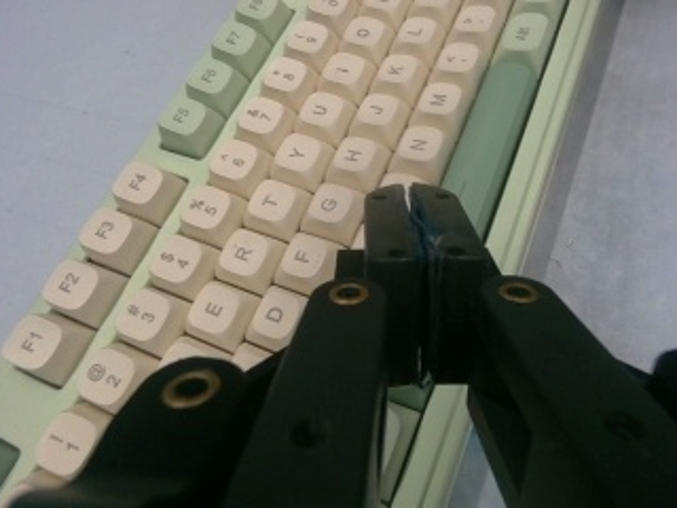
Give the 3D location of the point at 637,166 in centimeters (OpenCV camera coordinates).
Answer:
(10.5, -3.1, 15.1)

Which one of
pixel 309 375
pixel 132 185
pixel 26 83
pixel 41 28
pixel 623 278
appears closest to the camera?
pixel 309 375

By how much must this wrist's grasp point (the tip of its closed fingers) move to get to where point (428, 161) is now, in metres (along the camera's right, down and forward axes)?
(0.013, -0.024, 0.034)

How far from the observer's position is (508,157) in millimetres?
141

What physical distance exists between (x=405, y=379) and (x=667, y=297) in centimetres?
9.9

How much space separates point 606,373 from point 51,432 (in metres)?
0.14

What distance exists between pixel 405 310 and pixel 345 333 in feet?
0.06

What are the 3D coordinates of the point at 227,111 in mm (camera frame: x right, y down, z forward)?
(-40, -52, 173)

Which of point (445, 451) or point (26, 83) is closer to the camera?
point (445, 451)

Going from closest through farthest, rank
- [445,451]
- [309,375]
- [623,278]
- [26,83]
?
[309,375] < [445,451] < [623,278] < [26,83]

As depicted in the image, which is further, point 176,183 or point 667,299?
point 176,183

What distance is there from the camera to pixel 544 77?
15.2 centimetres

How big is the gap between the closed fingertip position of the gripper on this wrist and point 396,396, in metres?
0.04

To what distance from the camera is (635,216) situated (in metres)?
0.14

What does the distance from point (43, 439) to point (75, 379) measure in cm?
1.8

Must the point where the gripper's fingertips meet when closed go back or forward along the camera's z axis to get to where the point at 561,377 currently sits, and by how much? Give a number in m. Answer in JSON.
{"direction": "back", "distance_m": 0.050}

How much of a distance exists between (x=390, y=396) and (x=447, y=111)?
0.09m

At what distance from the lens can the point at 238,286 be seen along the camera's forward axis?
0.474 feet

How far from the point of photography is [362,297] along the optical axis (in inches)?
3.07

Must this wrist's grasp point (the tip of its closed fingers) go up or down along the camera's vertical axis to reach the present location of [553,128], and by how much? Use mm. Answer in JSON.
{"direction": "up", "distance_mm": 37}

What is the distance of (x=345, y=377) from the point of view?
60mm

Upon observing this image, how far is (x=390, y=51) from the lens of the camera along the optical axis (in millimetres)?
167

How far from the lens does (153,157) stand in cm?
17.4

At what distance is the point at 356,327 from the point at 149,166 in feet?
0.39

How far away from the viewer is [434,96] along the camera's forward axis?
151 mm

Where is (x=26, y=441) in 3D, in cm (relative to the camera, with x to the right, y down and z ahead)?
(-8.9, 5.4, 14.1)

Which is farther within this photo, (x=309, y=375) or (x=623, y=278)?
(x=623, y=278)
